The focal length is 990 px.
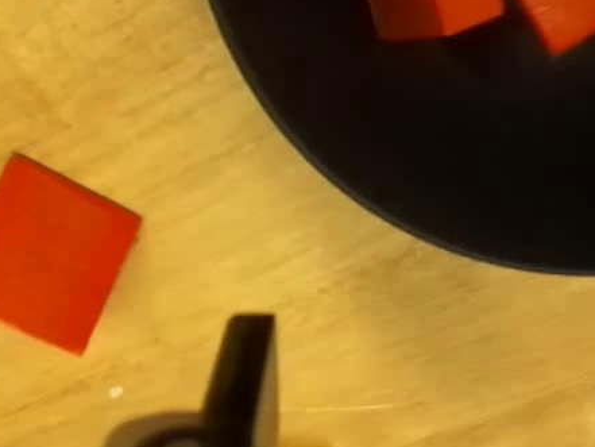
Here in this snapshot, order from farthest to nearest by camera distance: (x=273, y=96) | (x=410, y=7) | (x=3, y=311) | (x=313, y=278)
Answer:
(x=313, y=278) → (x=3, y=311) → (x=410, y=7) → (x=273, y=96)

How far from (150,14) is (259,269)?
83 mm

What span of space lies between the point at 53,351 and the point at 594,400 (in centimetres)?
17.8

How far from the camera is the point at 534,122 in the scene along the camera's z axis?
0.831 ft

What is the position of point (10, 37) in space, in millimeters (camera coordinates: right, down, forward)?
(-74, -48, 265)

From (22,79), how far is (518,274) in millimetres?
152

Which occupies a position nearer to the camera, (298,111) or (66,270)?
(298,111)

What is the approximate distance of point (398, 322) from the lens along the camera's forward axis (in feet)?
1.016

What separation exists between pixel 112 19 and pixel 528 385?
174mm

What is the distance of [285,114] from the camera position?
20.1cm

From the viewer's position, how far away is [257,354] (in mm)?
138

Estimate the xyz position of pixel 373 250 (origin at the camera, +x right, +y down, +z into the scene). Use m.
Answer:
(0.023, 0.008, 0.296)

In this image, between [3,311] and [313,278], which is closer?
[3,311]

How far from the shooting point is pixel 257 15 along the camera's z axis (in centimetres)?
19.9

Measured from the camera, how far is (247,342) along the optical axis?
0.464 ft

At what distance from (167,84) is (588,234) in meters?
0.118

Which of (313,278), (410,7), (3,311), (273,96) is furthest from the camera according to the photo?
(313,278)

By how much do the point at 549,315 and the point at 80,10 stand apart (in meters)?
0.164

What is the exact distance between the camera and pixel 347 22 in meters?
0.233

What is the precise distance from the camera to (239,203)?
289 mm

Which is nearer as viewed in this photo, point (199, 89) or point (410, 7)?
point (410, 7)

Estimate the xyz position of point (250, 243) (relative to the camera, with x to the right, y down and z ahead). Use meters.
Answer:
(-0.014, 0.006, 0.296)

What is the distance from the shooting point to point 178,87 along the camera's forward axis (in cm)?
27.0
